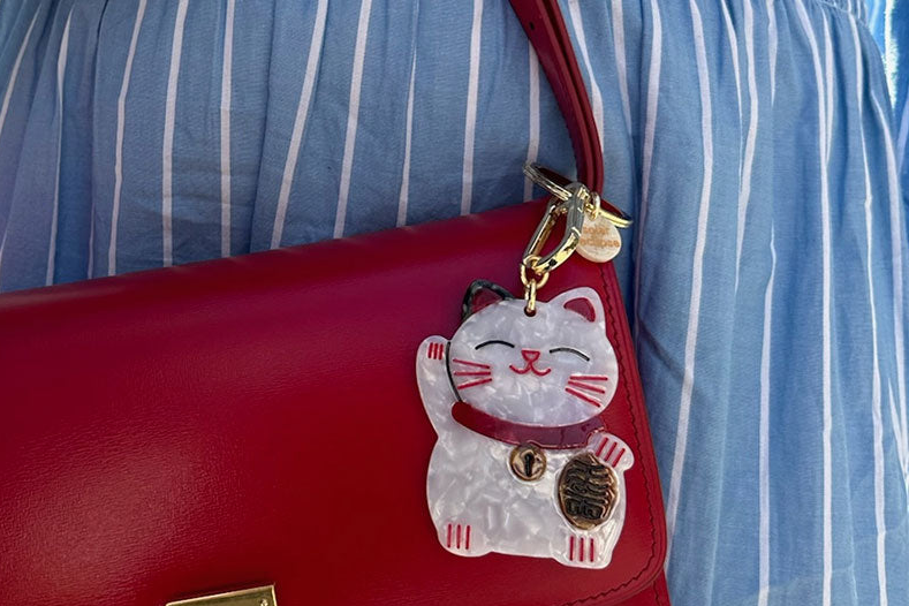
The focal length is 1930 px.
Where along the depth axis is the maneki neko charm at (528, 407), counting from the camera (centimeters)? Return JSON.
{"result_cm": 51.5}

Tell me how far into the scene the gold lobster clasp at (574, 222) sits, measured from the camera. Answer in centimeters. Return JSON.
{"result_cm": 51.6}

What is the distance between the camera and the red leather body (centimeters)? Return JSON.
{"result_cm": 52.0}

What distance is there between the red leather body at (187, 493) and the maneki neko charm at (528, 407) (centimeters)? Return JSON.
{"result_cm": 9.4}

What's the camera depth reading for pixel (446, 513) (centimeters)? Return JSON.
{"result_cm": 51.5}

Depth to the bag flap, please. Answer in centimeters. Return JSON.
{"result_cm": 52.0}

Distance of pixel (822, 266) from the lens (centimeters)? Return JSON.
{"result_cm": 56.1}

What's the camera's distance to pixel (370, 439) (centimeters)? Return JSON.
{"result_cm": 51.9}

